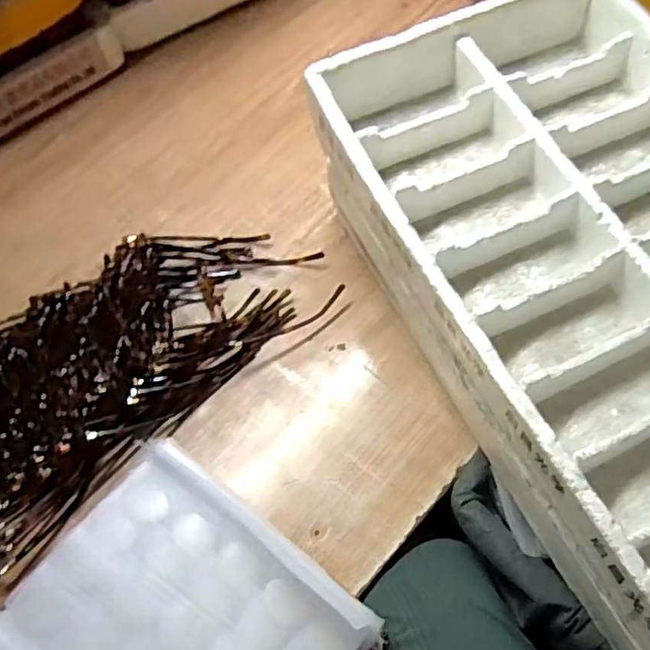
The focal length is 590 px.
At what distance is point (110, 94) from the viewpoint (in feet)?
3.350

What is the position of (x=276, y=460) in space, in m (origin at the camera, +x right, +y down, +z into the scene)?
(-0.049, 0.150, 0.636)

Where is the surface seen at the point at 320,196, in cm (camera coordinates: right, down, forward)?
(0.4, -15.3, 85.2)

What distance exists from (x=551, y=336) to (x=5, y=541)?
1.866 feet

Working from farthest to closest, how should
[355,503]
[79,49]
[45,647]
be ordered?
[79,49], [355,503], [45,647]

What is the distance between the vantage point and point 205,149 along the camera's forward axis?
3.093ft

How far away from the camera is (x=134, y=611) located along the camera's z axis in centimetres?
50.2

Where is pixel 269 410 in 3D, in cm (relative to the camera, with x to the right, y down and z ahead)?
(-5.7, 10.2, 67.8)

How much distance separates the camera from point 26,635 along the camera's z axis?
0.506 metres

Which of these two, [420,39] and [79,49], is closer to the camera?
[420,39]

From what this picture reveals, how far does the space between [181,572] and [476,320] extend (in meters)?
0.348

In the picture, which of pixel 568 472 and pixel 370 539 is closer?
pixel 568 472

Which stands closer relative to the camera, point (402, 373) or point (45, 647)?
point (45, 647)

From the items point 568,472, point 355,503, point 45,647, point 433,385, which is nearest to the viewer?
point 568,472

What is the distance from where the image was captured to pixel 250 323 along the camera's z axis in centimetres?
73.0

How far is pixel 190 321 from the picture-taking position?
0.769 m

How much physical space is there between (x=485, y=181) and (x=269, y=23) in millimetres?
577

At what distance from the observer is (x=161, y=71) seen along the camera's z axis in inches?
41.01

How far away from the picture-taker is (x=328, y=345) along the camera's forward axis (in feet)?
2.351

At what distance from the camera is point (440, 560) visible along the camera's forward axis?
560 millimetres

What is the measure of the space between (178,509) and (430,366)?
1.023ft

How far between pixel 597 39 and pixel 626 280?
367mm
